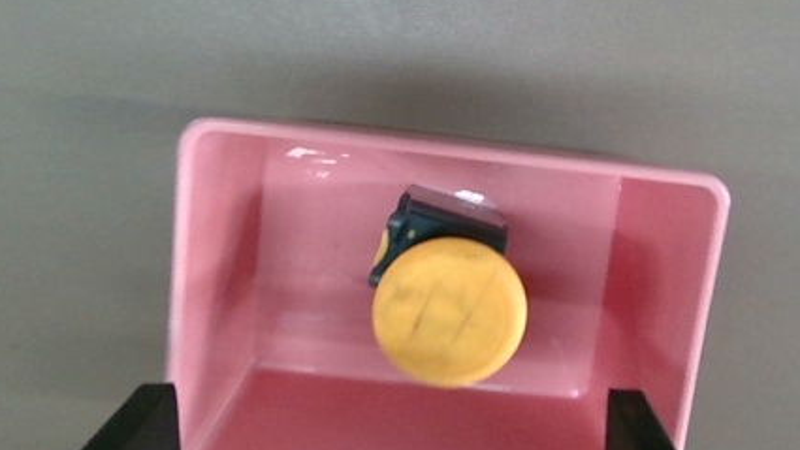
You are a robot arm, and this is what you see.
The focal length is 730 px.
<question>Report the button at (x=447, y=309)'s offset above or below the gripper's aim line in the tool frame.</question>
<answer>up by 16 millimeters</answer>
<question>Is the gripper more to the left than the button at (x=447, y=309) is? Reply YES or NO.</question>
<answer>YES</answer>
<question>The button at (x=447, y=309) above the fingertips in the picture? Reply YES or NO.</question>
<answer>YES</answer>
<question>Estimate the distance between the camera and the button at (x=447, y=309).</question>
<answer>182 millimeters</answer>
